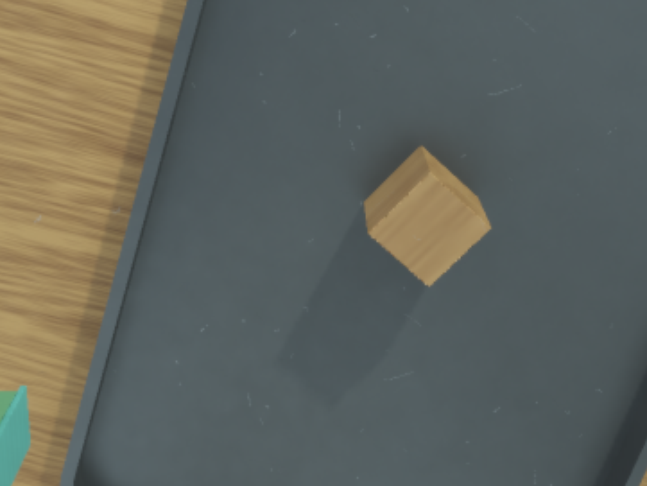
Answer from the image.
(1) Work out how far the surface at (375, 34) is from the camera's viewpoint.
Solution: The surface at (375, 34) sits about 30.6 cm away.
(2) Could you tell me how far apart the tray seen at (549, 94) and the block seen at (425, 216) really are?
Solution: I'd say 6.0 cm.
(3) Let me know the depth of the surface at (490, 217).
Solution: Roughly 33.0 cm from the viewpoint.
(4) How far from the camera would you say the block seen at (425, 216) is?
Solution: Roughly 29.9 cm.
(5) Could you check which is nearer to the camera, the surface at (443, 447) or the tray seen at (549, 94)?
Solution: The tray seen at (549, 94), by the look of it.
(6) Assess if the surface at (359, 465) is at a larger distance from the camera than the surface at (572, 110). True or false?
Solution: True
(7) I'm checking: the surface at (445, 339) further than 16 cm from the camera? True or false?
Solution: True
